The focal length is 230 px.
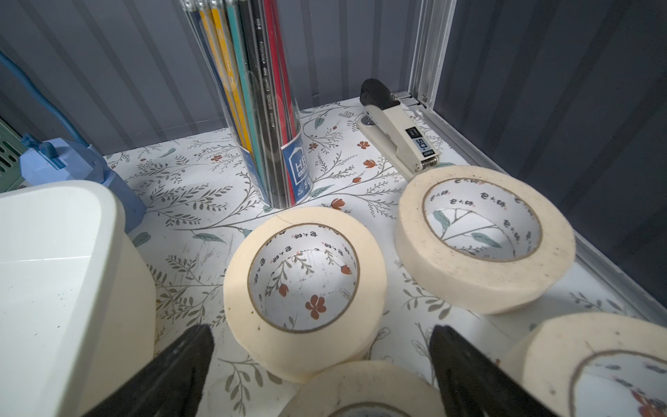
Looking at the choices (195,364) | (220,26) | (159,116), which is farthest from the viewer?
(159,116)

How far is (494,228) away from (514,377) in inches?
4.99

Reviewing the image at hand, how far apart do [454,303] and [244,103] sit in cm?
22.0

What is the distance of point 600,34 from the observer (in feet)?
0.673

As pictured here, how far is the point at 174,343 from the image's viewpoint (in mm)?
77

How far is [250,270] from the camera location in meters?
0.176

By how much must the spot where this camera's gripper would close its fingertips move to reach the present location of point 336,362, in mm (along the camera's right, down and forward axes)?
(6, 32, 36)

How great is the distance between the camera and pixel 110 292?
4.77 inches

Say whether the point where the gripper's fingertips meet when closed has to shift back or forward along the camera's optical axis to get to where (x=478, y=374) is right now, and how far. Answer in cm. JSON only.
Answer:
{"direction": "back", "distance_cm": 2.2}

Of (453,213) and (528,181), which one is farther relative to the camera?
(528,181)

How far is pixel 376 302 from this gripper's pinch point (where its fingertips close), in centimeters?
6.4

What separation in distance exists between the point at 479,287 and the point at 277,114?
0.639 ft

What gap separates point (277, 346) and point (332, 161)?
0.226 m

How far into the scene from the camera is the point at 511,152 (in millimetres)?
315

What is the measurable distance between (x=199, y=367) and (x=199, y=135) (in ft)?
1.317

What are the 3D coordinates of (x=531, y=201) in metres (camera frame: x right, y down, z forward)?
(0.165, -0.003, 0.186)

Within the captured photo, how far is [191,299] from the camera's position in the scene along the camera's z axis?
20.4 cm

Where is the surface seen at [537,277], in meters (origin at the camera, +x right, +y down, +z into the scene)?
(0.136, 0.043, 0.148)

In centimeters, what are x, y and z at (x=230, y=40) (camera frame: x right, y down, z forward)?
(-6.4, -10.5, 16.0)

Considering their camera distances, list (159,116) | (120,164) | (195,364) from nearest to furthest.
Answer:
(195,364) < (120,164) < (159,116)

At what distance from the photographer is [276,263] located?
211mm

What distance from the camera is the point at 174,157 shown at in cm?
36.4

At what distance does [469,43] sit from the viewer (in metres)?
0.346

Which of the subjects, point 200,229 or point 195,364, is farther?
point 200,229

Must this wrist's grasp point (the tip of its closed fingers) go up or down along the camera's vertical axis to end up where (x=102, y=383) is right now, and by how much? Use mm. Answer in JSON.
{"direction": "down", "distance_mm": 29}

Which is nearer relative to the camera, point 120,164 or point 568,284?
point 568,284

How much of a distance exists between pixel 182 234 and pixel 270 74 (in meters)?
0.184
